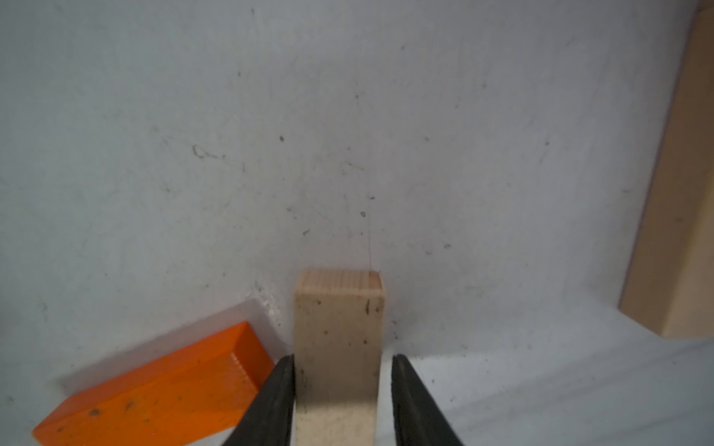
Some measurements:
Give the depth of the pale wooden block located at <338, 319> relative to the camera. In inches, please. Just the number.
3.1
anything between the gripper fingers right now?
Yes, a pale tan rectangular block is between the fingers.
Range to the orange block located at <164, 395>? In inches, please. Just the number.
3.4
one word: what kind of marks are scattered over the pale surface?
Specks
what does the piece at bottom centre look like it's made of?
It looks like it's made of pale wood.
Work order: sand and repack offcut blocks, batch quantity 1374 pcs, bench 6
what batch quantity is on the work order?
The batch quantity is 1374 pcs.
